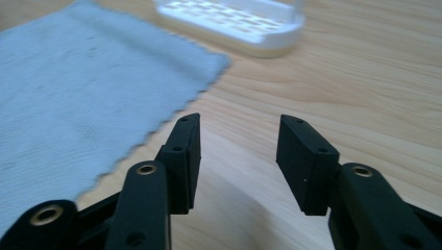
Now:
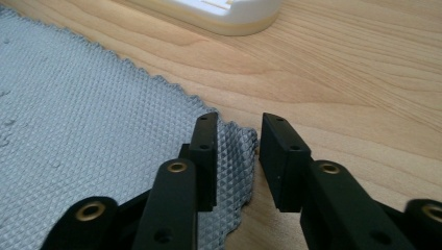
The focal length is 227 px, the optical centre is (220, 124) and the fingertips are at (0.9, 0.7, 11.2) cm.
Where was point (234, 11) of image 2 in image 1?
[265, 40]
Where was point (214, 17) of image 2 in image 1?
[250, 44]
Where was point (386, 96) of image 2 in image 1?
[377, 101]
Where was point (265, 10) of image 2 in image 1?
[287, 41]
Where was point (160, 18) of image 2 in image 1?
[210, 44]
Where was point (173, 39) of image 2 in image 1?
[219, 57]
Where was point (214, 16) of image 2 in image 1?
[250, 43]
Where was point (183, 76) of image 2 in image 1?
[226, 81]
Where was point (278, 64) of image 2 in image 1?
[296, 77]
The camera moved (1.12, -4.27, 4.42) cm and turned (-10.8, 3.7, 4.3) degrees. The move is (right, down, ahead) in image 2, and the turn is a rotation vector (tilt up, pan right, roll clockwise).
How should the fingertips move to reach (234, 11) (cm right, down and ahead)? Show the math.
Match in image 1: (265, 40)
Lens distortion: small
With the camera's turn undone = (265, 40) rotated by (10.8, -3.7, -4.3) degrees = (245, -15)
Parallax in y = -15 - 11 = -26 px
Pixels from centre = -15 - 124 = -139 px
Depth = (focal length * move down - pixels from centre * move ahead) / parallax = (227 * (-4.27) - (-139) * 4.42) / (-26) = (-969.29 - (-614.38)) / (-26) = -354.91 / (-26) = 13.7 cm
Right of the camera = (x - centre x) * depth / focal length = (234 - 220) * 13.7 / 227 = 0.8 cm
Down from the camera = (y - centre y) * depth / focal length = (11 - 124) * 13.7 / 227 = -6.8 cm
From the fingertips = (right, down, depth) - fingertips = (0.8, -6.8, 13.7) - (0.9, 0.7, 11.2) = (-0.1, -7.5, 2.5) cm
Between the fingers? no
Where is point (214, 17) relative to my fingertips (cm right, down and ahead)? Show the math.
Match in image 1: (250, 44)
Lens distortion: small
With the camera's turn undone = (250, 44) rotated by (10.8, -3.7, -4.3) degrees = (229, -9)
Parallax in y = -9 - 17 = -26 px
Pixels from centre = -9 - 124 = -133 px
Depth = (focal length * move down - pixels from centre * move ahead) / parallax = (227 * (-4.27) - (-133) * 4.42) / (-26) = (-969.29 - (-587.86)) / (-26) = -381.43 / (-26) = 14.7 cm
Right of the camera = (x - centre x) * depth / focal length = (214 - 220) * 14.7 / 227 = -0.4 cm
Down from the camera = (y - centre y) * depth / focal length = (17 - 124) * 14.7 / 227 = -6.9 cm
From the fingertips = (right, down, depth) - fingertips = (-0.4, -6.9, 14.7) - (0.9, 0.7, 11.2) = (-1.3, -7.6, 3.5) cm
Between the fingers? no
